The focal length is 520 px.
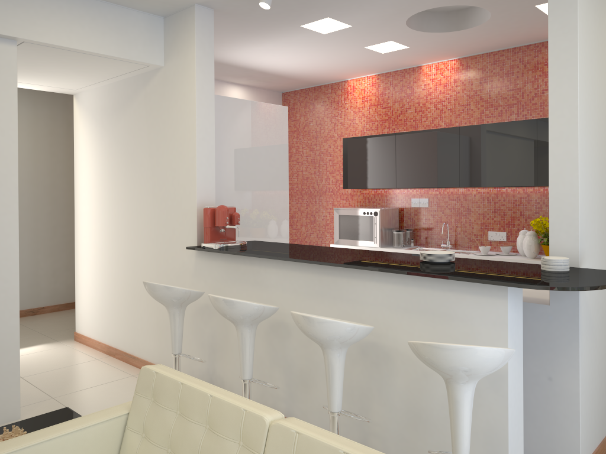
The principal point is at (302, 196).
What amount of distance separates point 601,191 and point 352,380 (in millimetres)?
1925

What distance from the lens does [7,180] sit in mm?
3770

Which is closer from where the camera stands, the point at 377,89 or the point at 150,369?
the point at 150,369

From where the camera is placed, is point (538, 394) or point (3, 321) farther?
point (3, 321)

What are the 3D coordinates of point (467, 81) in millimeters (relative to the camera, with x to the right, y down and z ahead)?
(1871, -1303, 5970)

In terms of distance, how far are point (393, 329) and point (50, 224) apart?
5921mm

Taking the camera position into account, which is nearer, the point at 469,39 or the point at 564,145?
the point at 564,145

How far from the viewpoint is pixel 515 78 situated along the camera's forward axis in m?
5.60

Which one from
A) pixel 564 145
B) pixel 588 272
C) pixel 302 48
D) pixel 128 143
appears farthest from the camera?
pixel 302 48

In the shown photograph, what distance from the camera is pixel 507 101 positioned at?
5656mm

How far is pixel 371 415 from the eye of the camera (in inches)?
122

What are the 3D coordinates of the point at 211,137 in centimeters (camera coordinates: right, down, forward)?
(-77, -49, 440)

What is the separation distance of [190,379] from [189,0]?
3.20 meters

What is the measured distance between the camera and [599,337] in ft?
10.4

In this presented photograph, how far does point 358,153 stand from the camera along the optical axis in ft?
21.6

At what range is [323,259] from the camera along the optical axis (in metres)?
3.35

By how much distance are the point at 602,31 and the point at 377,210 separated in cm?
338

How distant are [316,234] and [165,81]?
3.64 metres

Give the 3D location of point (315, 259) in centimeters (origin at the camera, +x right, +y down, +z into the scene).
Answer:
(8, 40, 332)

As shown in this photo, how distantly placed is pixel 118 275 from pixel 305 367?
2.56 meters

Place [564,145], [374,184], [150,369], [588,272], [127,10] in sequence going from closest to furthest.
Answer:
1. [150,369]
2. [588,272]
3. [564,145]
4. [127,10]
5. [374,184]

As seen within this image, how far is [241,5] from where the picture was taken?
14.2 feet

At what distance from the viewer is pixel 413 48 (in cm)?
567
